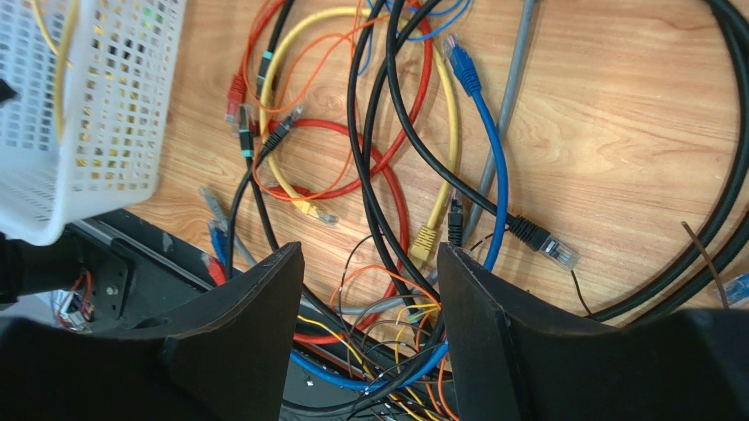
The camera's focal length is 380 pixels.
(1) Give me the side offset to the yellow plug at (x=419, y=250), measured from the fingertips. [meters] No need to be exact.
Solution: From here, 0.03 meters to the right.
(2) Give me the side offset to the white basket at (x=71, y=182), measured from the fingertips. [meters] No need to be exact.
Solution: From here, 0.23 meters to the left.
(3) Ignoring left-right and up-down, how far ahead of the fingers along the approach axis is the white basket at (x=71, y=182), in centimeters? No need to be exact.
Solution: About 12 centimeters along the axis.
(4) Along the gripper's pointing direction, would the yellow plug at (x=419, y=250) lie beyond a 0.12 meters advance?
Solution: No.
